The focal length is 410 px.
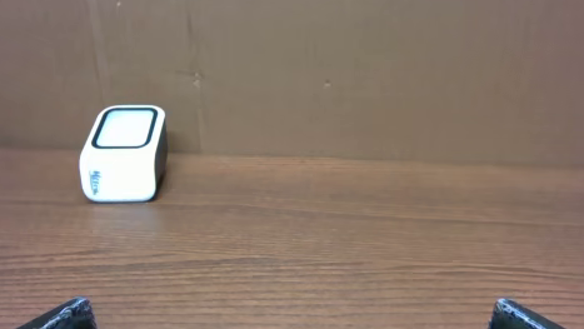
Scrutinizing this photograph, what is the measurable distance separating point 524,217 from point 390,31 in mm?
295

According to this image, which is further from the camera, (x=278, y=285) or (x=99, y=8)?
(x=99, y=8)

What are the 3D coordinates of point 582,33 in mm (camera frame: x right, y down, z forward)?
(392, -178, 550)

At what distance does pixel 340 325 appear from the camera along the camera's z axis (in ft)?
1.084

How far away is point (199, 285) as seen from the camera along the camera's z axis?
37.0 centimetres

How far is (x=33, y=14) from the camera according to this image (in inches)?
22.69

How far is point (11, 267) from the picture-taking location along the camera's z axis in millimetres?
388

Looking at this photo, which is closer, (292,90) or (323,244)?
(323,244)

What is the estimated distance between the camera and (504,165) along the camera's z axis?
63.0cm

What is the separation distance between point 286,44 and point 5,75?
1.426ft

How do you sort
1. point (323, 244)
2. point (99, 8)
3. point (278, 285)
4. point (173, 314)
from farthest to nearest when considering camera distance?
point (99, 8), point (323, 244), point (278, 285), point (173, 314)

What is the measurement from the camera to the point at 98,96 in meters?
0.621

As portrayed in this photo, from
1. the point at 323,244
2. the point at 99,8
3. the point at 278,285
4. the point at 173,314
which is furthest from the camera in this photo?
the point at 99,8

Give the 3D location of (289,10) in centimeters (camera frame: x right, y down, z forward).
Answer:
(-0.3, -21.0, 55.8)

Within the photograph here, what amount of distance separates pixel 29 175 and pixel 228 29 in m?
0.349

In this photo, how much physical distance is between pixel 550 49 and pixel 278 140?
1.327 feet

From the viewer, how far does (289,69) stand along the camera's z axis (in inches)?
23.23

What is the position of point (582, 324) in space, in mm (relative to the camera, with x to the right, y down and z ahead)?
(244, 135, 337)

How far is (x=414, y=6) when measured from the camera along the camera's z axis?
54.7 cm

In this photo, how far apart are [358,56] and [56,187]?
1.473ft

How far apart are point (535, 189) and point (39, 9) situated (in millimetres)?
743

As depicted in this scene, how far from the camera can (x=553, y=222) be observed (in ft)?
1.588

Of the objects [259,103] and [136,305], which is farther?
[259,103]
